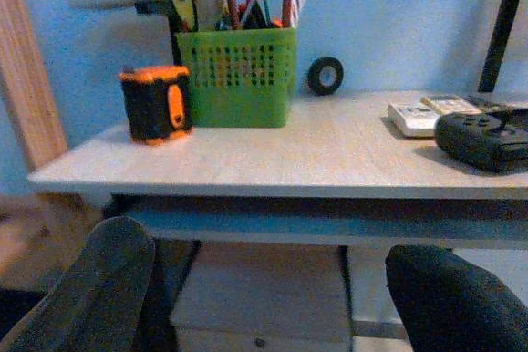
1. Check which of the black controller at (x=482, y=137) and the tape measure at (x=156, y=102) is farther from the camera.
tape measure
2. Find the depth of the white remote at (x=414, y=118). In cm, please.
42.7
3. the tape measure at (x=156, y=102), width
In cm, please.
8.4
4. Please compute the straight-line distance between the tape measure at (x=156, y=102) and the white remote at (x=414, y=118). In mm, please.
300
